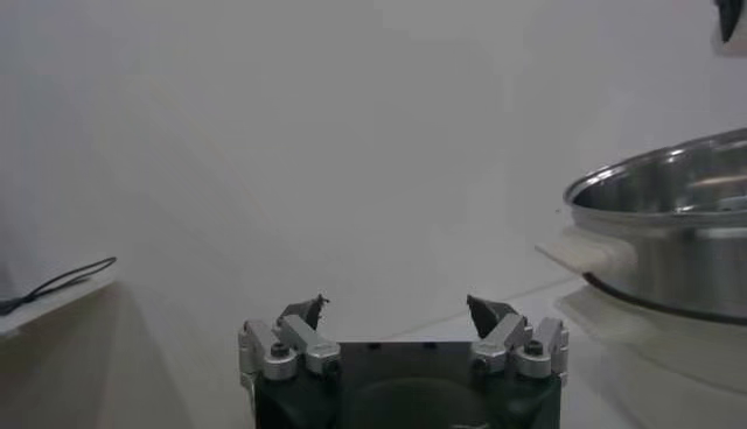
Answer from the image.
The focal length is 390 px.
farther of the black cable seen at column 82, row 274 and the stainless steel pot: black cable
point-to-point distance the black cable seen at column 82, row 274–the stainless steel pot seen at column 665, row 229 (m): 0.827
